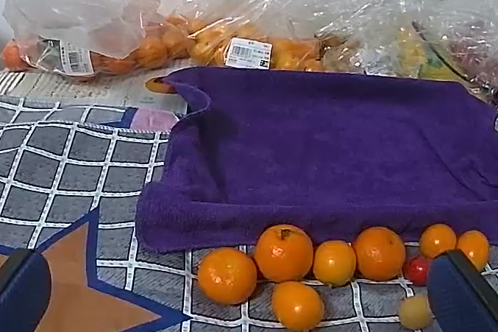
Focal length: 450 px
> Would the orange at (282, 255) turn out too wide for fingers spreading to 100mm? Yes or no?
no
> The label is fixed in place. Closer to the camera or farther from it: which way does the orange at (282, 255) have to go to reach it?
farther
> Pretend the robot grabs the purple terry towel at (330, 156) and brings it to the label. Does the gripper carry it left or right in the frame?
left
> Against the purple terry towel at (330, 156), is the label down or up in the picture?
up
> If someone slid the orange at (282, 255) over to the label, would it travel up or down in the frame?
up
